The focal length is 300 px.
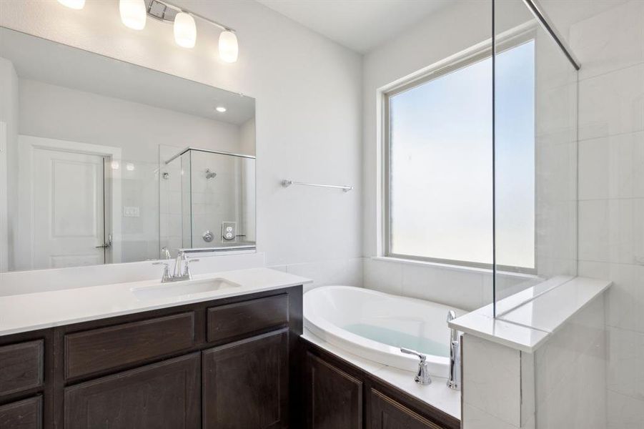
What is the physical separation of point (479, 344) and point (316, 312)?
1.37m

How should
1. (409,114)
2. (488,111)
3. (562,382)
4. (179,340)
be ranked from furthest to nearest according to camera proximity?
(409,114) → (488,111) → (179,340) → (562,382)

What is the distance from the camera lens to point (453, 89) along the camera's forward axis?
2270mm

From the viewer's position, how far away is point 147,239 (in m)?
1.69

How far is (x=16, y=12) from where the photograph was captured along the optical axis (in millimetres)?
1380

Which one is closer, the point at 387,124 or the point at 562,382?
the point at 562,382

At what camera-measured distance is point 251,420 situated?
1470 mm

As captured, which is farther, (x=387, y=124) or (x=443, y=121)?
(x=387, y=124)

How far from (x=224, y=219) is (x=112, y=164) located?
2.19 ft

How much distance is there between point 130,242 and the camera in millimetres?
1635

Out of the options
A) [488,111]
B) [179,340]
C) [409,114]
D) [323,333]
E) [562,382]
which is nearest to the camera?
[562,382]

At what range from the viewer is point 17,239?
136 cm

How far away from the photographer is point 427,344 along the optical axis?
2.02 meters

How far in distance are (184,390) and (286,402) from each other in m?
0.56

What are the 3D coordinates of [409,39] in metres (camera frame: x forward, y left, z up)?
(2.42, -0.70, 1.40)

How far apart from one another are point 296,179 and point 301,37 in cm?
111

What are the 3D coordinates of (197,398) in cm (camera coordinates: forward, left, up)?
(131, 54, -80)

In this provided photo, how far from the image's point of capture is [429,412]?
109cm

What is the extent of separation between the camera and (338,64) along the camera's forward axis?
2.62 m

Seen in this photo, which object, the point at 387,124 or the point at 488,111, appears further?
the point at 387,124

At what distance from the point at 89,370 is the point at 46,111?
1.20 m

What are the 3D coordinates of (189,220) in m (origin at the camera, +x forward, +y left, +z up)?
(1.83, 0.80, -0.04)

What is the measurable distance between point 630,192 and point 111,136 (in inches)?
100
